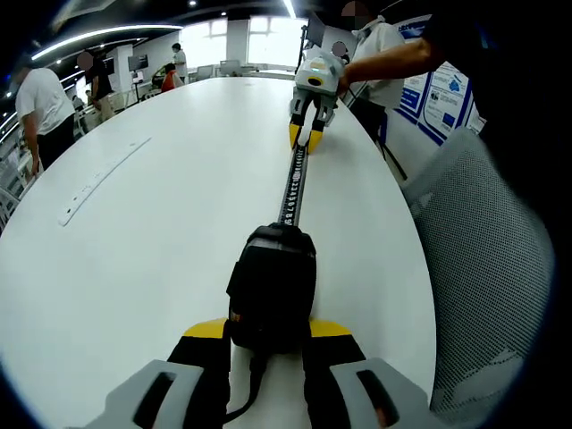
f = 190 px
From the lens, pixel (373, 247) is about 217 mm away.
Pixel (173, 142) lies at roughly 351 mm from the camera.
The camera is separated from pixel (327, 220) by 238 mm.
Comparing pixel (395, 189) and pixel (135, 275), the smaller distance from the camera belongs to pixel (135, 275).
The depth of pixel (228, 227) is 217 mm.
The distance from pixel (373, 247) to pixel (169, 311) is 241 mm.
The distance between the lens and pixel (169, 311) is 147 mm.
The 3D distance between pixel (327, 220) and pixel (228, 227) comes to 124 mm.
